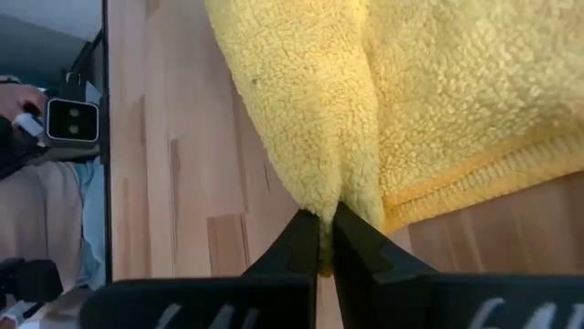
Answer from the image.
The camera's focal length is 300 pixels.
**Question:** Distance from camera: which is greater, the spot at x=442, y=251 or the spot at x=237, y=257?
**Answer:** The spot at x=237, y=257.

**Question:** Distance from camera: which is greater, the spot at x=344, y=260 or the spot at x=413, y=55?
**Answer:** The spot at x=413, y=55.

**Question:** Distance from camera: which is greater, the spot at x=568, y=95 or the spot at x=214, y=181?
**Answer:** The spot at x=214, y=181.

